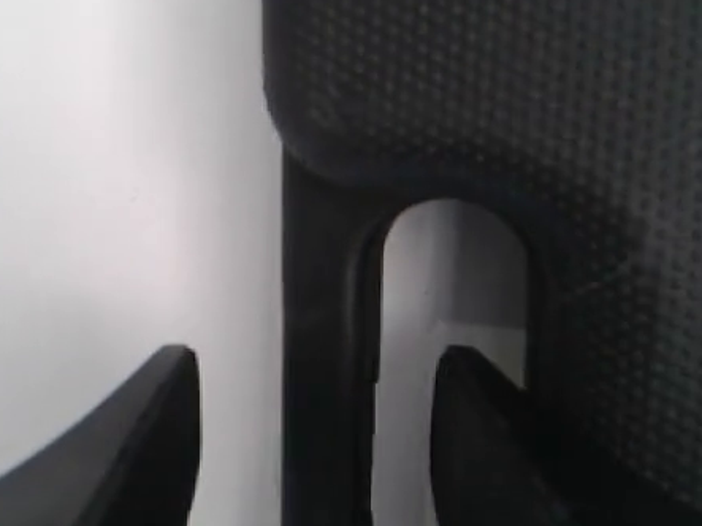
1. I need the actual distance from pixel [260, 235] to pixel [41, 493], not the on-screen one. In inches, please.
3.4 in
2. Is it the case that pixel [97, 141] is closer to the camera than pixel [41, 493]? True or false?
false
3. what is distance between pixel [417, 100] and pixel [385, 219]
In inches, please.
1.1 in
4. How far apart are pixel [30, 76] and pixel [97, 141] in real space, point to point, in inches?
0.8 in
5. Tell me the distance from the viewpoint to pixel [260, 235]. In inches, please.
6.1 in
